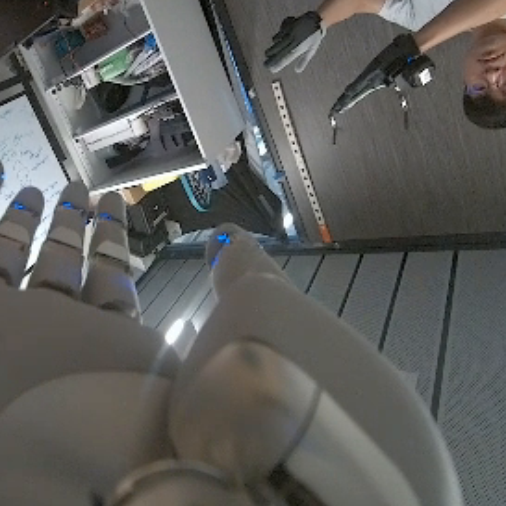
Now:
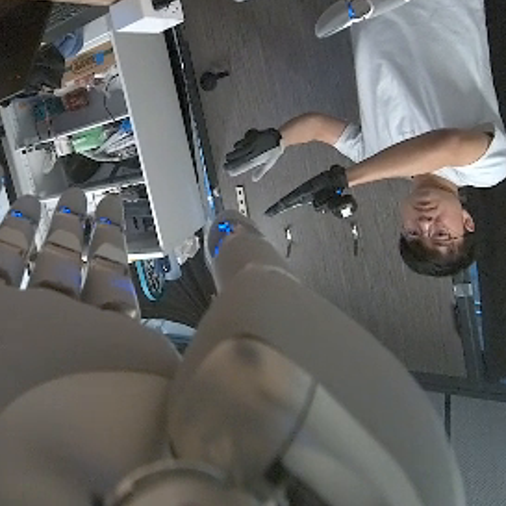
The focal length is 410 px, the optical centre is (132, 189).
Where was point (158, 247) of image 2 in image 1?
[201, 159]
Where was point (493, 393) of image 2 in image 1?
out of view
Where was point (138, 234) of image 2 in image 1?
[179, 150]
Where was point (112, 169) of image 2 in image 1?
[142, 91]
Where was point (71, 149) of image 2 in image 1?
[99, 78]
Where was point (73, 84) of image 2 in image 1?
[89, 10]
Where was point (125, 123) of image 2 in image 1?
[149, 39]
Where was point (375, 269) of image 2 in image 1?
[429, 139]
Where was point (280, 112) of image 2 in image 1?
out of view
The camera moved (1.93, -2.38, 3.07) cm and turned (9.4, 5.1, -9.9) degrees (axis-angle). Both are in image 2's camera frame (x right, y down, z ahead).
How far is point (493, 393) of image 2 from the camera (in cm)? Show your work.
In image 1: out of view, so can't triangulate
Depth by eye ≈ 152.9 cm
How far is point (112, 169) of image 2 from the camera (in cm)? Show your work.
In image 1: (142, 91)
Lens distortion: small, but non-square pixels can throw off triangulation
Depth by eye ≈ 225.1 cm
